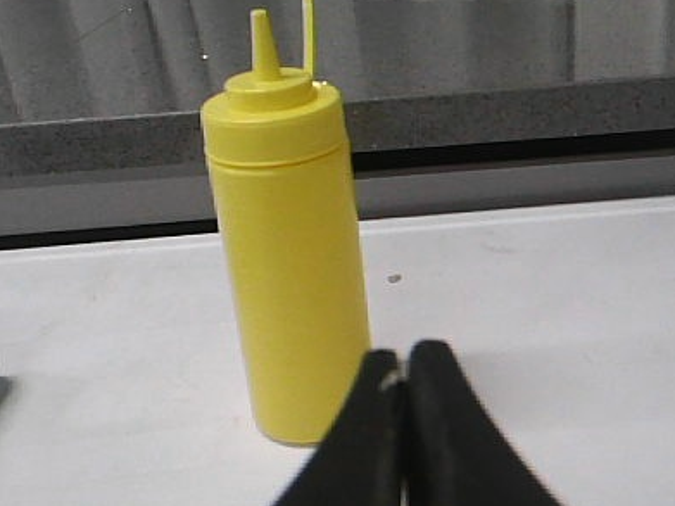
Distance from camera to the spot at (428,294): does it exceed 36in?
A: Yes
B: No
B: No
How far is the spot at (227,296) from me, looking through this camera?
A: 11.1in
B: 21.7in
B: 21.7in
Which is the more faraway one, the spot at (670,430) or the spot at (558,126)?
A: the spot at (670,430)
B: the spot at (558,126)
B: the spot at (558,126)
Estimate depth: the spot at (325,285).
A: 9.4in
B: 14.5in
B: 14.5in
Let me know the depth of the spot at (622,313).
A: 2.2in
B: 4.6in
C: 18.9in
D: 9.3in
C: 18.9in
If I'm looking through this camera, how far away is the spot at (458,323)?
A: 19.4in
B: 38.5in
A: 19.4in
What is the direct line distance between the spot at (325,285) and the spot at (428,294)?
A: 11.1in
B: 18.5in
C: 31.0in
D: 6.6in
D: 6.6in
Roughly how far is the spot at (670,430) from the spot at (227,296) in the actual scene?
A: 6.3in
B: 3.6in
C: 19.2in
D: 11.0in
D: 11.0in
